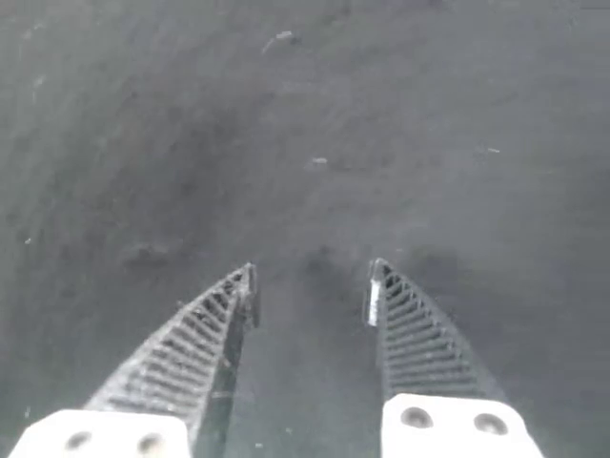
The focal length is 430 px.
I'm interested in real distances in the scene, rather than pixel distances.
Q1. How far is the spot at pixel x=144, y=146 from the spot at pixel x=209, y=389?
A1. 97 mm

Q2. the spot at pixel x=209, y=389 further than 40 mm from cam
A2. Yes

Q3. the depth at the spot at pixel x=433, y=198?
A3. 148 mm

